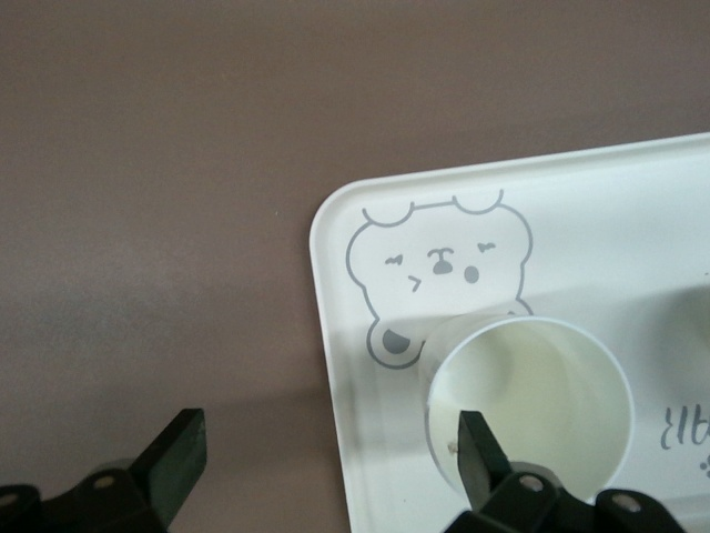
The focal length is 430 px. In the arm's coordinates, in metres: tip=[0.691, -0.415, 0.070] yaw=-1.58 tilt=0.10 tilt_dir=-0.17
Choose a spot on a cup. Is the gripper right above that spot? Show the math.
Cup: at (548, 388)
Going straight down, the gripper lands at: (338, 386)
Offset right in the picture ≈ 0.107 m
Offset up in the picture ≈ 0.002 m
Picture right, in the arm's axes = (cos(yaw), sin(yaw)) = (cos(-1.58), sin(-1.58)) = (-0.009, -1.000)
Picture up, in the arm's axes = (-sin(yaw), cos(yaw)) = (1.000, -0.009)
Move = offset right · picture right + offset up · picture up = 0.107 · (-0.009, -1.000) + 0.002 · (1.000, -0.009) = (0.001, -0.107) m
Goal = tip + move = (0.691, -0.415) + (0.001, -0.107) = (0.692, -0.522) m
Distance to move = √(0.001² + (-0.107)²) = 0.107 m
Lined up (within 0.02 m)? 0.107 ≥ 0.02, so no
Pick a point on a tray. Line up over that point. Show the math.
Tray: at (590, 239)
Going straight down, the gripper lands at: (338, 386)
Offset right in the picture ≈ 0.143 m
Offset up in the picture ≈ 0.077 m
Picture right, in the arm's axes = (cos(yaw), sin(yaw)) = (cos(-1.58), sin(-1.58)) = (-0.009, -1.000)
Picture up, in the arm's axes = (-sin(yaw), cos(yaw)) = (1.000, -0.009)
Move = offset right · picture right + offset up · picture up = 0.143 · (-0.009, -1.000) + 0.077 · (1.000, -0.009) = (0.076, -0.144) m
Goal = tip + move = (0.691, -0.415) + (0.076, -0.144) = (0.767, -0.559) m
Distance to move = √(0.076² + (-0.144)²) = 0.163 m
Already lined up (within 0.02 m)? 0.163 ≥ 0.02, so no
